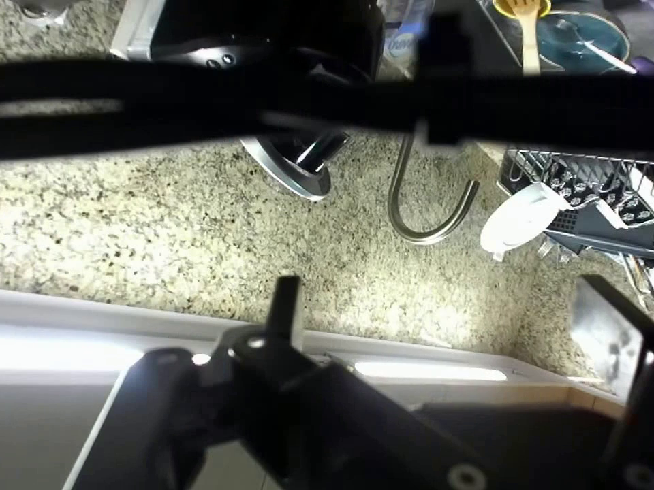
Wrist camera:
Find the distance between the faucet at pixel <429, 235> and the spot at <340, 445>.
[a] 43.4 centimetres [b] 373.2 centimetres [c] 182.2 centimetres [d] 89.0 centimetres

d

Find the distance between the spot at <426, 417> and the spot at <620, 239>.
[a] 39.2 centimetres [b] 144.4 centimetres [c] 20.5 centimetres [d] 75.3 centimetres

b

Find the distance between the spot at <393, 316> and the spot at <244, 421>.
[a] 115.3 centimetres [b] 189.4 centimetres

a

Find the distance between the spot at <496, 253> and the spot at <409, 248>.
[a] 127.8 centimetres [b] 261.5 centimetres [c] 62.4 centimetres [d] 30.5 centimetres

d

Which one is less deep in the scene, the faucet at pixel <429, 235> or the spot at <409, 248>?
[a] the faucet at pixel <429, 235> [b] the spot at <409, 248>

a

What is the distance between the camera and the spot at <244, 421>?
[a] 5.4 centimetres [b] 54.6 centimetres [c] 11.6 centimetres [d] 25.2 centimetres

c

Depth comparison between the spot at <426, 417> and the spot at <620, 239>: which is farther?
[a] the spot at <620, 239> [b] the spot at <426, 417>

a

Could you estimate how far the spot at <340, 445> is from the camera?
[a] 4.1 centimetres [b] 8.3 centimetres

b

